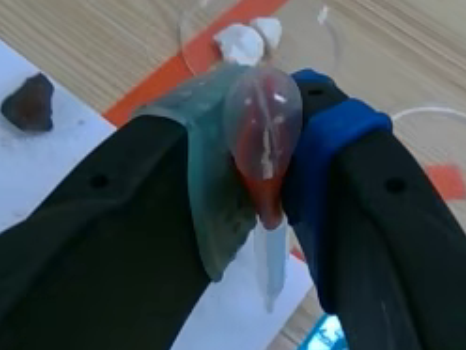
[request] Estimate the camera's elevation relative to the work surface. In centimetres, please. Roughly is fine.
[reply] 32
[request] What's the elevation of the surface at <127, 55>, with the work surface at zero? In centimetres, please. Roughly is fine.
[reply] 0
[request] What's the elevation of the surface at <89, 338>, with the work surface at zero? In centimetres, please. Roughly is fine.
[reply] 24
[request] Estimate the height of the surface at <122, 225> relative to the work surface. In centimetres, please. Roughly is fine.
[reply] 24
